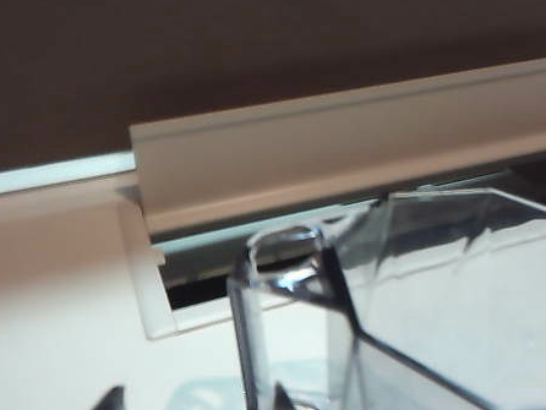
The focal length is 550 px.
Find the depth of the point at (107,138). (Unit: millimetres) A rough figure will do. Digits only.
347
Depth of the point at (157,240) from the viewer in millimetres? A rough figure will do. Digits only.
319
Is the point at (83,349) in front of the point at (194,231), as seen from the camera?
Yes.
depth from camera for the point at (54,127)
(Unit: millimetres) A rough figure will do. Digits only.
332
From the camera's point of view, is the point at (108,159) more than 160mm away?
Yes.
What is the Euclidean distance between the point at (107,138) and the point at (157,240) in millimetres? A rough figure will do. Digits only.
79
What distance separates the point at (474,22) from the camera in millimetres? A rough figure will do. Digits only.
392
